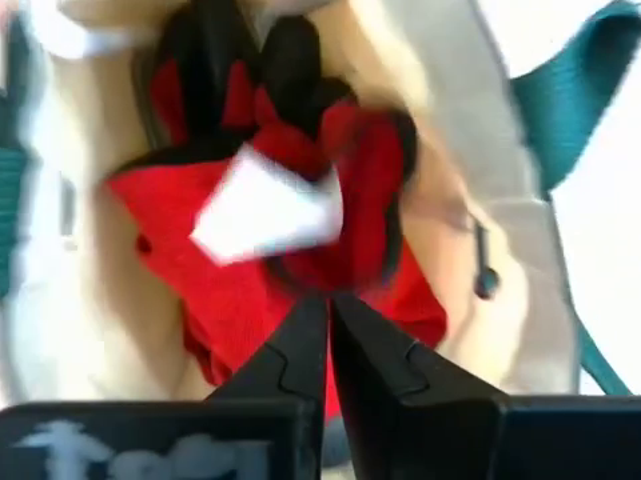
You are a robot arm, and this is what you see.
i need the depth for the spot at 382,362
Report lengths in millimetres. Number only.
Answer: 70
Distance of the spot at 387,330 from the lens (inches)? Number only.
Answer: 3.2
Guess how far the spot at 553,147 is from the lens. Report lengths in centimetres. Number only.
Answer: 9.3
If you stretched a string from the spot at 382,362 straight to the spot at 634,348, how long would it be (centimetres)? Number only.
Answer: 32.2
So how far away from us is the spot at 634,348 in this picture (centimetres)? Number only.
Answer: 31.0
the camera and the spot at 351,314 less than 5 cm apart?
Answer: no
